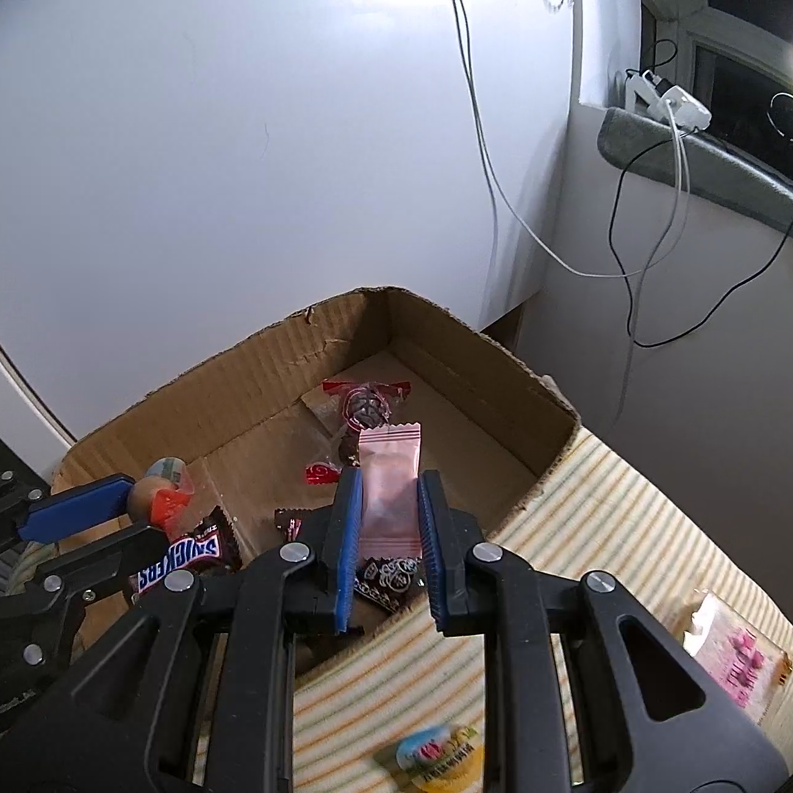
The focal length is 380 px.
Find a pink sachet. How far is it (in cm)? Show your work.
Location: (387, 450)
Edge pixels: (389, 425), (390, 558)
Apparent size = √((390 - 389)² + (558 - 425)²) = 133 px
True size ≈ 4.7 cm
Distance = focal length × true size / apparent size = 380 × 4.7 / 133 = 13.4 cm
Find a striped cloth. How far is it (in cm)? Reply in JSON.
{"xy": [594, 513], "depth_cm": 19.2}
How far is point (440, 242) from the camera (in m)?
0.352
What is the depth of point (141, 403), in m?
0.188
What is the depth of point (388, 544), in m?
0.118
